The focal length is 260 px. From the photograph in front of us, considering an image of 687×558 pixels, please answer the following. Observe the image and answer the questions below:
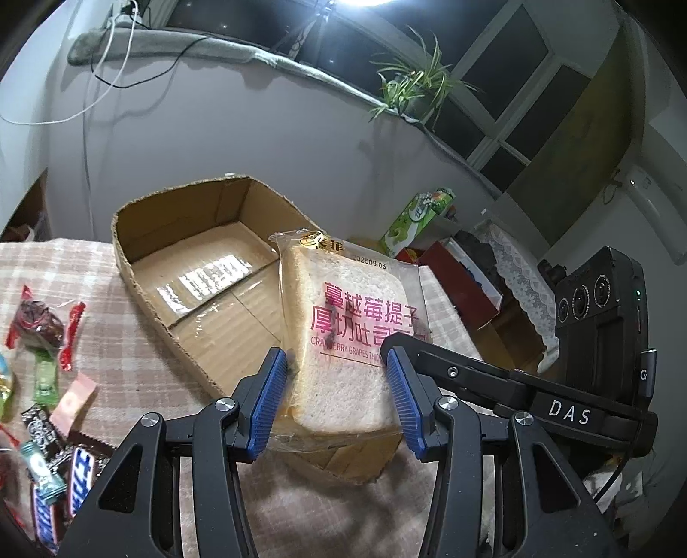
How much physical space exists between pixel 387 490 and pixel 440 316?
27.9 centimetres

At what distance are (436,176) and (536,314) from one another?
0.746 meters

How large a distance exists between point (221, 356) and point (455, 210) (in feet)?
3.108

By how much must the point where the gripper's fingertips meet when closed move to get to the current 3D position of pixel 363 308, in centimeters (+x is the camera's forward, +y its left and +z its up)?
(1.1, -1.3, 2.2)

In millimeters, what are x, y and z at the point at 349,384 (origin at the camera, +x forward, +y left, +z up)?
(117, -5, -46)

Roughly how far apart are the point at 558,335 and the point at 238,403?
20.4 centimetres

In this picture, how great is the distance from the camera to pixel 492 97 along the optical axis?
1293 mm

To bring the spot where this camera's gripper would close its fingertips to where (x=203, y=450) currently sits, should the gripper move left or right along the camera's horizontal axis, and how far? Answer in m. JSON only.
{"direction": "left", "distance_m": 0.036}

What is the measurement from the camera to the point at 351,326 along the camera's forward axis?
0.431 ft

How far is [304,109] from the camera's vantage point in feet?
1.634

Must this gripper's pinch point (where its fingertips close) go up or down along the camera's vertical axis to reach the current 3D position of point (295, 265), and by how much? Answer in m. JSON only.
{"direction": "up", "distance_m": 0.045}

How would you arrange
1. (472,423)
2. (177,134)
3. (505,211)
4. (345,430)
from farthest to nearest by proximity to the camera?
1. (505,211)
2. (177,134)
3. (345,430)
4. (472,423)

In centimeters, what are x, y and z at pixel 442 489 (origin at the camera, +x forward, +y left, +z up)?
(4.5, -2.4, -4.8)

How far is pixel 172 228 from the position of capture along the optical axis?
0.213m

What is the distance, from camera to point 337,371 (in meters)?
0.116

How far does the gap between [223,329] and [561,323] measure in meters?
0.265

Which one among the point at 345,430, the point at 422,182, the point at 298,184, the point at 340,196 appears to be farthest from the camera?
the point at 422,182

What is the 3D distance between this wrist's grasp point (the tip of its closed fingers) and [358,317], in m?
0.022

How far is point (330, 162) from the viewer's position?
2.109 ft

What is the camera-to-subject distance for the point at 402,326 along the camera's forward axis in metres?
0.150

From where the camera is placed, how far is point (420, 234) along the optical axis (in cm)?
85.2

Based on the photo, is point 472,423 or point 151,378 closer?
point 472,423

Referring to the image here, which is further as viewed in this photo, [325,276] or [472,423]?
[325,276]

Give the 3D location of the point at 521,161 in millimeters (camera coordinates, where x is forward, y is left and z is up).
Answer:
(1542, -1429, 976)

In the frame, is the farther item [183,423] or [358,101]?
[358,101]

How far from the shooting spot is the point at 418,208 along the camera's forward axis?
0.843 m

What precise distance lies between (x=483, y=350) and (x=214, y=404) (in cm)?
104.6
